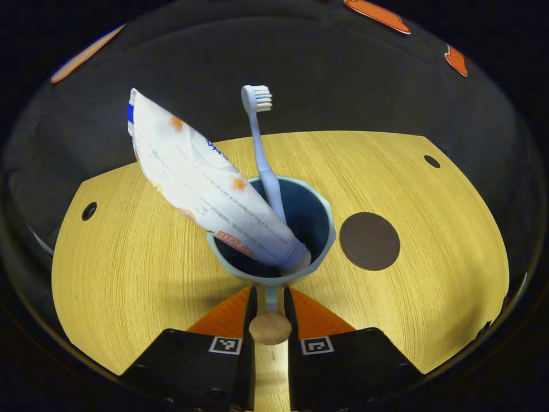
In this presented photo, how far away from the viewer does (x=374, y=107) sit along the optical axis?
373 mm

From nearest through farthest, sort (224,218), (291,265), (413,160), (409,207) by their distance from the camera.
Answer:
1. (224,218)
2. (291,265)
3. (409,207)
4. (413,160)

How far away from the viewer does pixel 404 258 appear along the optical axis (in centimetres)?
21.5

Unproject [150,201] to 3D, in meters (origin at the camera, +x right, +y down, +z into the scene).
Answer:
(-0.244, -0.011, 0.303)

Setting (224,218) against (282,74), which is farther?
(282,74)

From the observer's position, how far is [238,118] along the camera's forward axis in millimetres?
354

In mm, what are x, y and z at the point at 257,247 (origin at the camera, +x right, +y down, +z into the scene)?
(-11, 29, 111)

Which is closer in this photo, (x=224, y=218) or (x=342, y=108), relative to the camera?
(x=224, y=218)

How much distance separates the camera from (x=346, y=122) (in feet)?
1.359

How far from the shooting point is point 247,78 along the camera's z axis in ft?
0.878

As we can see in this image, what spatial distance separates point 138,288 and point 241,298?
0.218 m

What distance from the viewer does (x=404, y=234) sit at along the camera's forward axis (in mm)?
240

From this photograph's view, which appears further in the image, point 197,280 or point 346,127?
point 346,127

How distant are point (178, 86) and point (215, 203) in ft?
1.106

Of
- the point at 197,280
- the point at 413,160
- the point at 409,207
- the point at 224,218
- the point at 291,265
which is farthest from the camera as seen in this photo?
the point at 413,160

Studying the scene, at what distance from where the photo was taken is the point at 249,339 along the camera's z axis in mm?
71

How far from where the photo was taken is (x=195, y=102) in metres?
0.289

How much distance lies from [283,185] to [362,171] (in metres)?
0.265

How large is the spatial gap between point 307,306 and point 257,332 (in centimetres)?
4.0

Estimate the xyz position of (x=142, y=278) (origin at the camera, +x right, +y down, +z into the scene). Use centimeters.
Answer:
(-20.5, 12.9, 20.9)

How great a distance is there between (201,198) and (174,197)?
0.014 meters

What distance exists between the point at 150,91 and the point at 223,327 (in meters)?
0.421

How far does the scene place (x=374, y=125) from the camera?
17.04 inches
